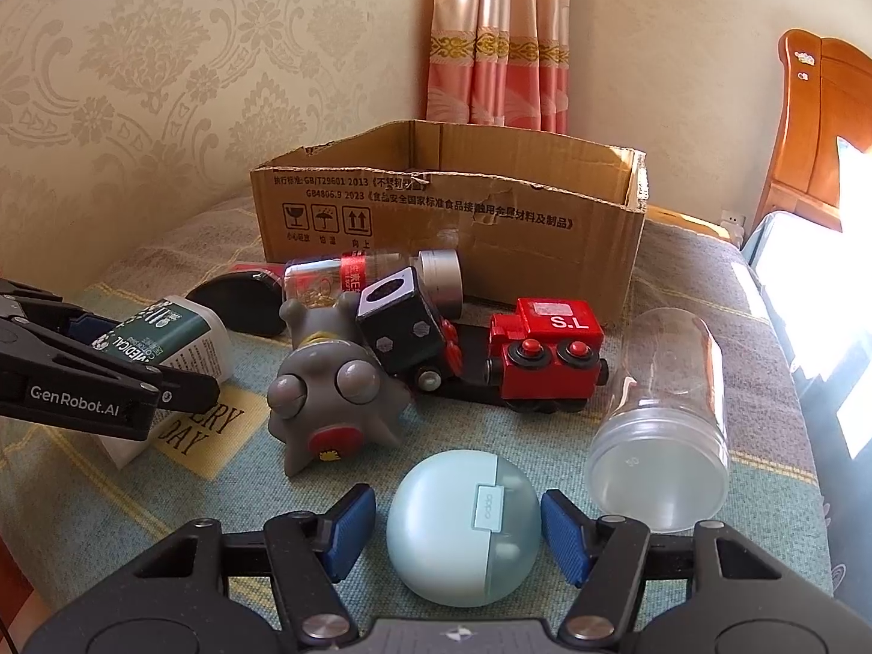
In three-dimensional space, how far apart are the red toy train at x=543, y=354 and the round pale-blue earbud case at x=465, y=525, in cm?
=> 8.4cm.
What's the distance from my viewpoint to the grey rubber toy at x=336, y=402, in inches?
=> 6.4in.
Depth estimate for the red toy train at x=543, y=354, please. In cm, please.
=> 17.9cm.
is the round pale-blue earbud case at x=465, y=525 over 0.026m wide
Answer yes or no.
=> Yes.
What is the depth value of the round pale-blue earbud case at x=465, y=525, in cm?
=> 12.4cm.
